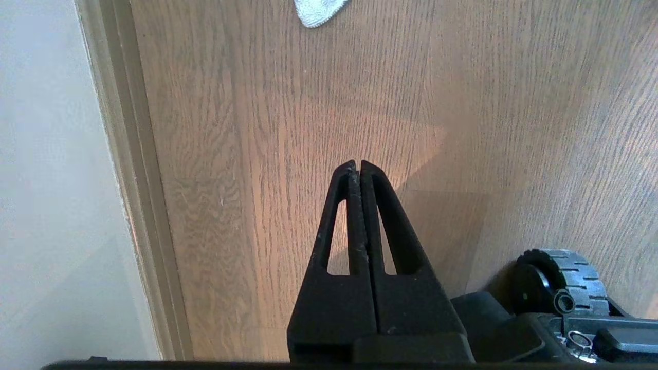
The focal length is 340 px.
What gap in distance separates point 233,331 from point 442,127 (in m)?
0.512

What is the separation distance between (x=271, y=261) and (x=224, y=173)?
169 mm

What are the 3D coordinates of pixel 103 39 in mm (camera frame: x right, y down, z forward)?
(-244, -166, 365)

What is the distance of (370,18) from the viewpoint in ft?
1.350

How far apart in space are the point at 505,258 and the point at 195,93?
0.540 meters

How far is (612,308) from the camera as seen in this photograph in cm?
43.5

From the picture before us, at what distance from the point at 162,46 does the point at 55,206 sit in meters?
0.226

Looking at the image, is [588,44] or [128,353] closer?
[588,44]

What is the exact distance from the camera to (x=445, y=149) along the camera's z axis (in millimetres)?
480

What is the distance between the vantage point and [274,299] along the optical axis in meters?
0.598

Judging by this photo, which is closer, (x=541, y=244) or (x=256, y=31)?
(x=256, y=31)

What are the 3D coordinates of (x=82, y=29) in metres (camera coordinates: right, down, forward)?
(-0.250, -0.166, 0.342)

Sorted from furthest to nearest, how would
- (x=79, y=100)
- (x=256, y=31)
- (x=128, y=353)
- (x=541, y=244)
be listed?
1. (x=541, y=244)
2. (x=128, y=353)
3. (x=256, y=31)
4. (x=79, y=100)

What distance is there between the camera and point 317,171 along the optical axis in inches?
19.52

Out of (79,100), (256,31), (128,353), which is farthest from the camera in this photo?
(128,353)

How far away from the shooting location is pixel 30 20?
28.8cm

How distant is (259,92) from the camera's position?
1.469 feet

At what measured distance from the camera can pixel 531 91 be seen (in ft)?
1.457

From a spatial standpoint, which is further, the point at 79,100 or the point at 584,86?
the point at 584,86

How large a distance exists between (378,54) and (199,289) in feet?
1.560

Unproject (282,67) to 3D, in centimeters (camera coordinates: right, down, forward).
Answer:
(-5.8, -16.1, 43.5)

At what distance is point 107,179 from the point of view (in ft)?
1.311

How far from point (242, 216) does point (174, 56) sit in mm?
240
